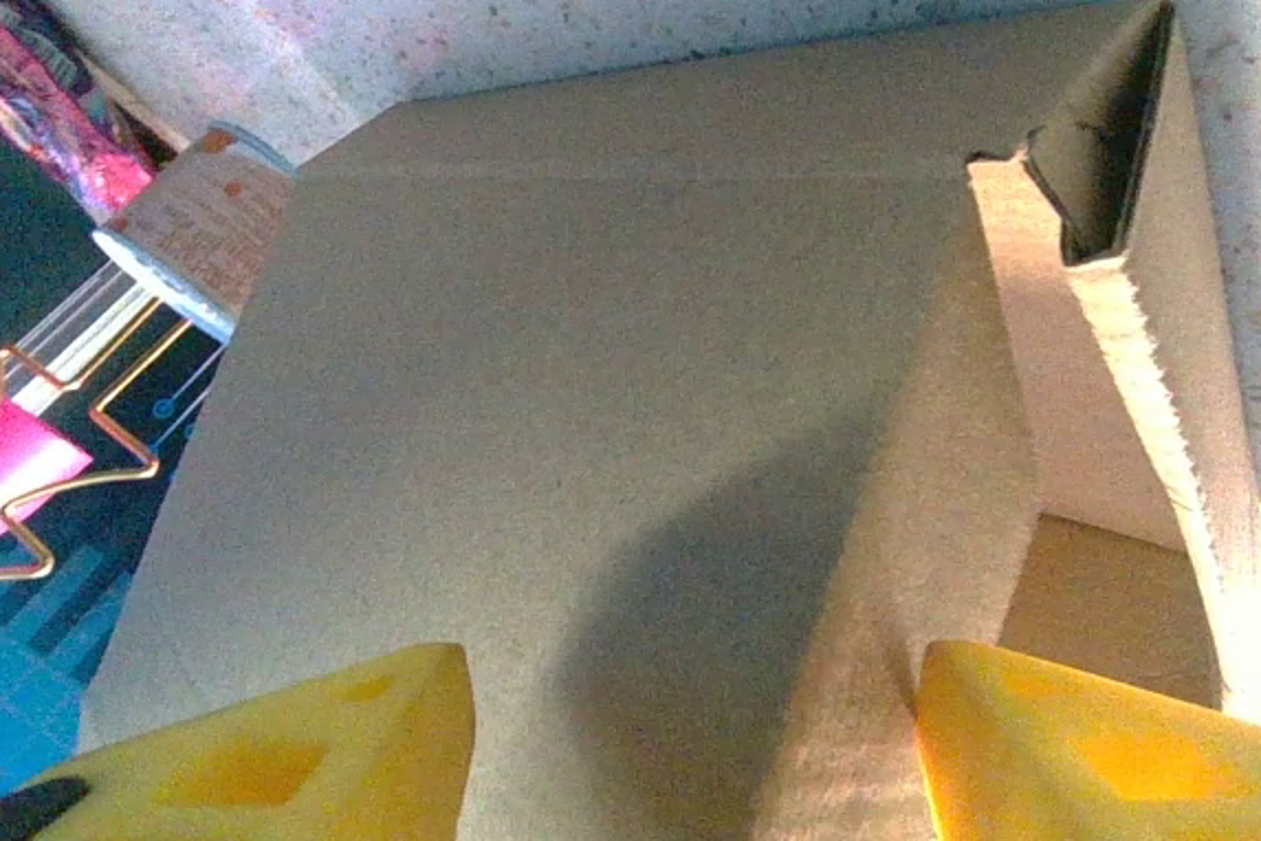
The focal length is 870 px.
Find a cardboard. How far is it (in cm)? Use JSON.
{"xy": [621, 384], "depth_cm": 11.3}
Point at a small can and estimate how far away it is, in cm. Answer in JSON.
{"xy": [196, 236], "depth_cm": 32.2}
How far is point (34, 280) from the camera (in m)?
0.721
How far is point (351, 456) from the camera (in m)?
0.153
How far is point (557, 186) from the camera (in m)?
0.139
